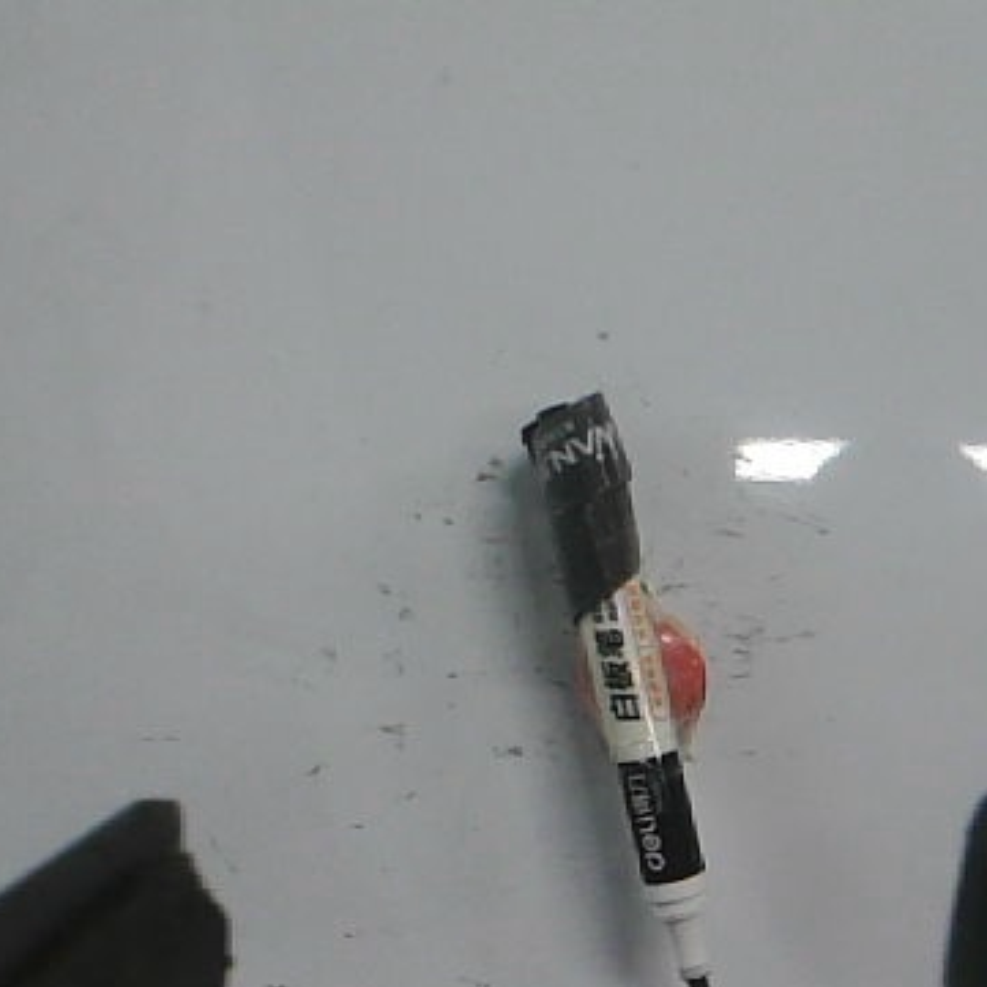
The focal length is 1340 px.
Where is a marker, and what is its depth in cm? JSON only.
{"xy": [575, 449], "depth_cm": 28.9}
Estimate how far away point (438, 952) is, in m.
0.324
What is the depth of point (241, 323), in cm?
31.7
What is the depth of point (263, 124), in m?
0.315
